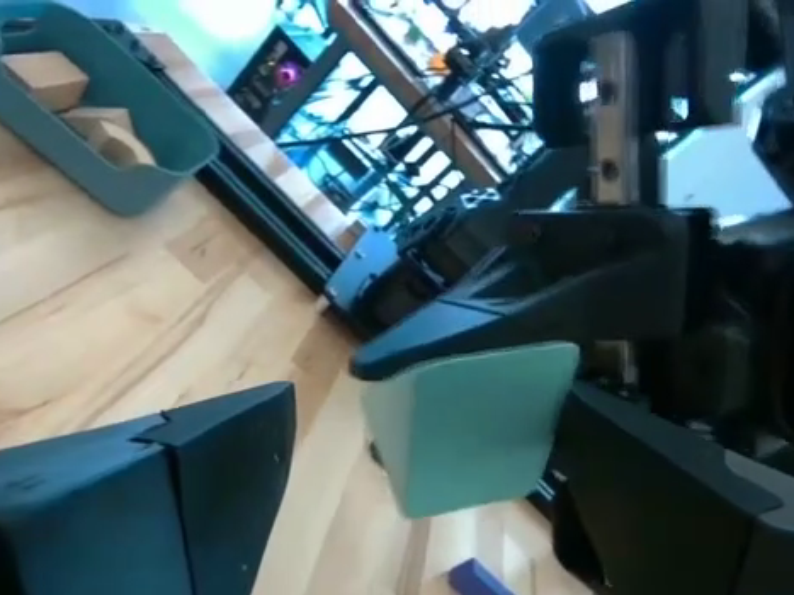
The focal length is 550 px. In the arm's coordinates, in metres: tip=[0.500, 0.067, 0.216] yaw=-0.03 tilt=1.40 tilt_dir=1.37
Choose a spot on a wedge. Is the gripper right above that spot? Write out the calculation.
Wedge: pixel (480, 427)
Spot straight below the gripper: (425, 408)
Gap right in the picture ~ 0.012 m
Gap up in the picture ~ 0.000 m
Picture right, in the arm's axes = (cos(yaw), sin(yaw)) = (cos(-0.03), sin(-0.03)) = (1.000, -0.030)
Picture up, in the arm's axes = (-sin(yaw), cos(yaw)) = (0.030, 1.000)
Move = gap right * picture right + gap up * picture up = 0.012 * (1.000, -0.030) + 0.000 * (0.030, 1.000) = (0.012, 0.000) m
Goal = tip + move = (0.500, 0.067) + (0.012, 0.000) = (0.512, 0.067) m
Length of the move = sqrt(0.012**2 + 0.000**2) = 0.012 m
Lined up (within 0.02 m)? 0.012 < 0.02, so yes
